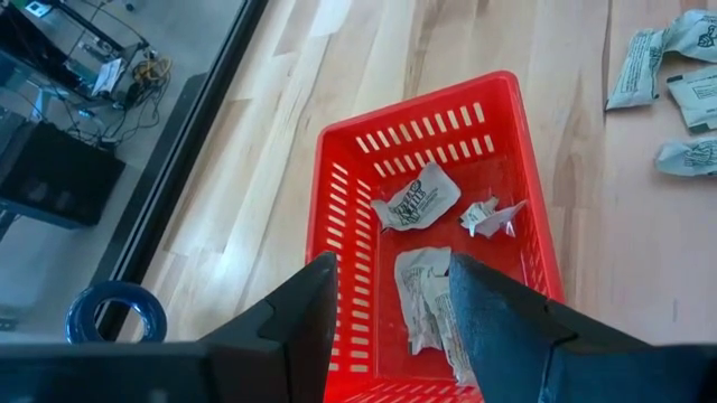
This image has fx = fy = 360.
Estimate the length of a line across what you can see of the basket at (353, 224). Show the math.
Physical size ≈ 11.3 cm
Opposite edges: (306, 262), (549, 229)
Size in pixels = √((549 − 306)² + (262 − 229)²) = 245 px
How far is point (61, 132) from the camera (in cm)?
211.2
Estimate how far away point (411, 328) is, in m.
0.193
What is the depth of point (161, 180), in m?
0.365
